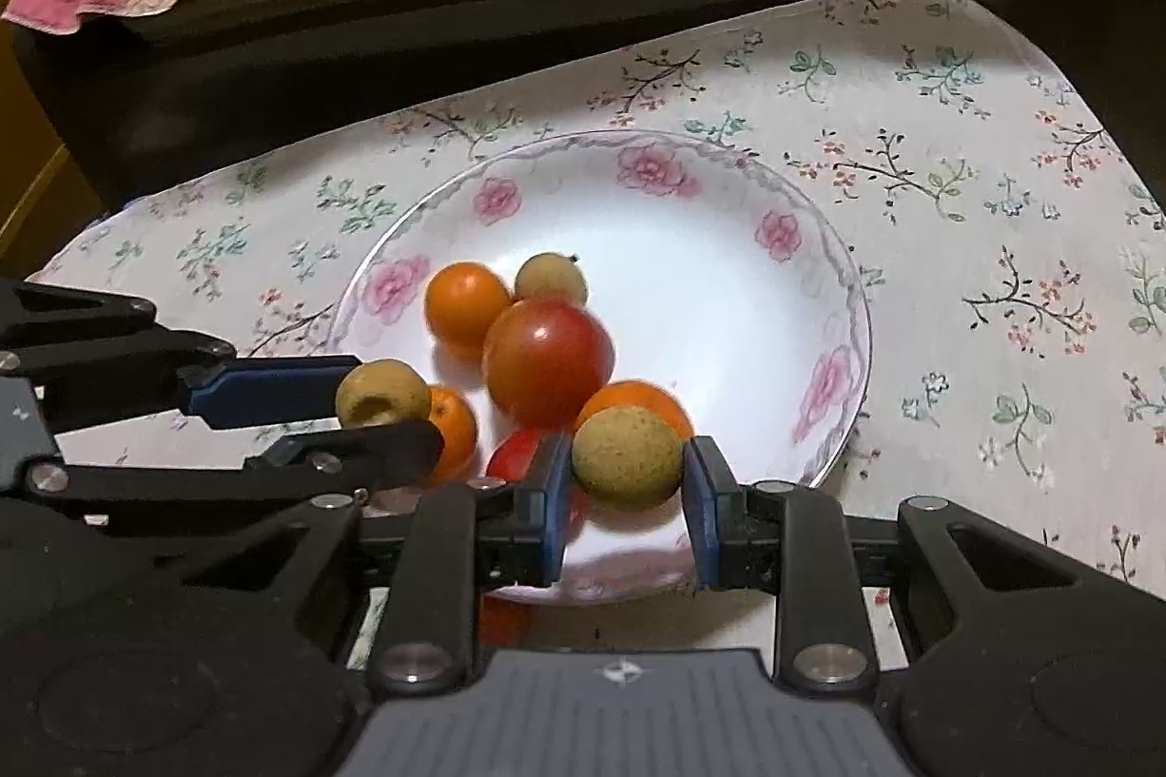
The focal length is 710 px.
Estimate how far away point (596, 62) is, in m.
0.35
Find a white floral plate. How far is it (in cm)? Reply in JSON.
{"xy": [722, 285], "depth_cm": 26.1}
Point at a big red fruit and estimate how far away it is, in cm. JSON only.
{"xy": [548, 355], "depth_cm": 21.3}
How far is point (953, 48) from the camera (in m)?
0.33
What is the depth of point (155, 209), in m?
0.35
